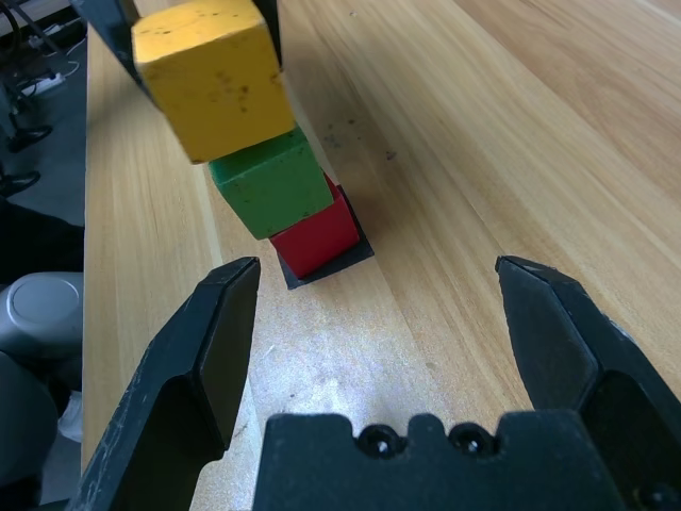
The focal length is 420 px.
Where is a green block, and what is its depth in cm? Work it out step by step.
Position in the image: (272, 183)
Edges: (230, 204), (315, 161)
Span in the image = √((315 - 230)² + (204 - 161)²) = 95 px
Actual span ≈ 4.0 cm
Depth = focal length · actual span / span in the image = 420 · 4.0 / 95 = 17.7 cm
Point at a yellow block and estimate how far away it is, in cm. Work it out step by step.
Position in the image: (206, 64)
Edges: (153, 96), (276, 55)
Span in the image = √((276 - 153)² + (96 - 55)²) = 130 px
Actual span ≈ 4.2 cm
Depth = focal length · actual span / span in the image = 420 · 4.2 / 130 = 13.6 cm
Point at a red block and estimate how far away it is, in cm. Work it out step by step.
Position in the image: (327, 233)
Edges: (279, 254), (346, 204)
Span in the image = √((346 - 279)² + (254 - 204)²) = 84 px
Actual span ≈ 4.1 cm
Depth = focal length · actual span / span in the image = 420 · 4.1 / 84 = 20.5 cm
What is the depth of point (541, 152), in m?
0.231
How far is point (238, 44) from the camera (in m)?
0.132
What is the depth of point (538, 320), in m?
0.101
